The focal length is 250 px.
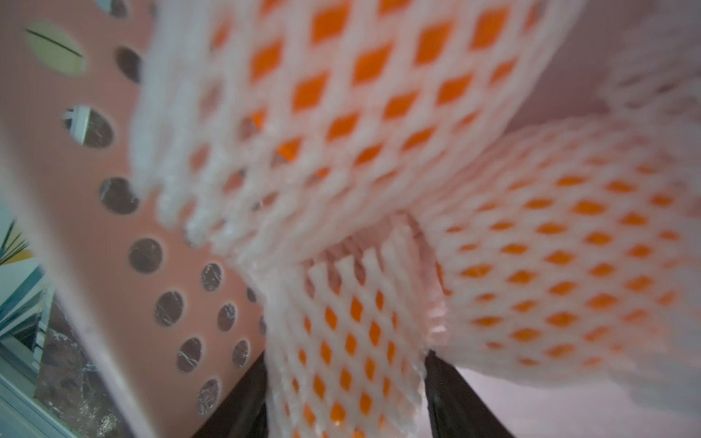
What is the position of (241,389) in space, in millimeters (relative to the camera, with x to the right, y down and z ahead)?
(-32, 47, 72)

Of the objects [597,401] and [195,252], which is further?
[597,401]

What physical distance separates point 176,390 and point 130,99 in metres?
0.071

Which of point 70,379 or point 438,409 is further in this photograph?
point 70,379

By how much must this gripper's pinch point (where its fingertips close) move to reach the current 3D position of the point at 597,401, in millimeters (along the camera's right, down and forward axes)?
(119, 32, 22)

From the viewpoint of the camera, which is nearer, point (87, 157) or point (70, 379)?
point (87, 157)

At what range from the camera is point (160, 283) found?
0.064m

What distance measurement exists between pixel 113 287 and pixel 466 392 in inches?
3.68

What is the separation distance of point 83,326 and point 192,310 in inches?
0.88

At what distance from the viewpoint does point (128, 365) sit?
56 millimetres

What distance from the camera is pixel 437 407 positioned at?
7.9 cm

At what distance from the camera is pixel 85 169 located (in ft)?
0.171

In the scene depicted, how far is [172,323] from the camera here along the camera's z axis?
0.066m

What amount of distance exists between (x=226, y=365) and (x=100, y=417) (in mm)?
307

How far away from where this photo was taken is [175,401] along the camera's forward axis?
0.211 ft

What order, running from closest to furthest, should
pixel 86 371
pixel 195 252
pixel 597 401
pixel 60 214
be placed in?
pixel 60 214 < pixel 195 252 < pixel 597 401 < pixel 86 371

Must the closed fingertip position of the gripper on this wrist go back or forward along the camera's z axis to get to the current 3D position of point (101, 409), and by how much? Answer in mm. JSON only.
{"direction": "forward", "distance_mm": 148}

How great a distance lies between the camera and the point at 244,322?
0.090 m

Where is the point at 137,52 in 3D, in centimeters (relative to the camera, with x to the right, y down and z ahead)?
(-5.5, -4.0, 6.4)

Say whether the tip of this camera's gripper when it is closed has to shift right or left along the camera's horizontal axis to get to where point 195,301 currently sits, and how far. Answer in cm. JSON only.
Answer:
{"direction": "left", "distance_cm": 4.6}

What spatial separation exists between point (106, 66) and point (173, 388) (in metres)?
0.076

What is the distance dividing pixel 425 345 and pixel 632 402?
12.2cm

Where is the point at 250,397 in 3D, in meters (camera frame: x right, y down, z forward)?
(-0.028, 0.048, 0.070)

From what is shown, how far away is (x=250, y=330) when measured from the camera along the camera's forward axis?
0.092 m

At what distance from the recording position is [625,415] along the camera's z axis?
0.116 metres

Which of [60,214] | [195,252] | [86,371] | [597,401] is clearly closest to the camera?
[60,214]

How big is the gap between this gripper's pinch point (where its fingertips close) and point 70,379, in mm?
324
